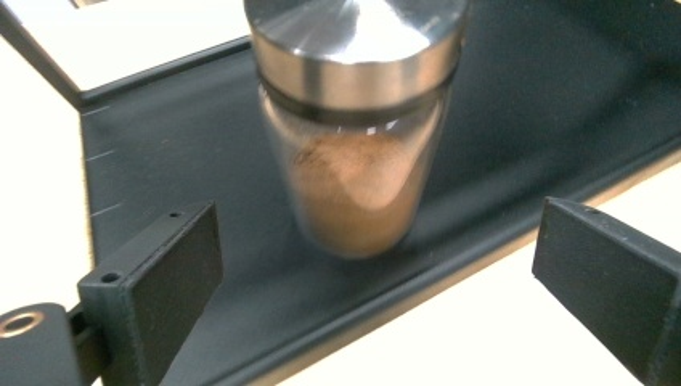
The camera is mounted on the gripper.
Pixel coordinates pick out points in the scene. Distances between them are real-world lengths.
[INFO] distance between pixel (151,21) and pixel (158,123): 14.2 cm.
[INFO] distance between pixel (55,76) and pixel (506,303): 27.9 cm.
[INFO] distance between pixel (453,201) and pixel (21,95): 30.9 cm.
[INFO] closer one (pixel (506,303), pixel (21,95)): Pixel (506,303).
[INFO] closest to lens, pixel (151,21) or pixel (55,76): Pixel (55,76).
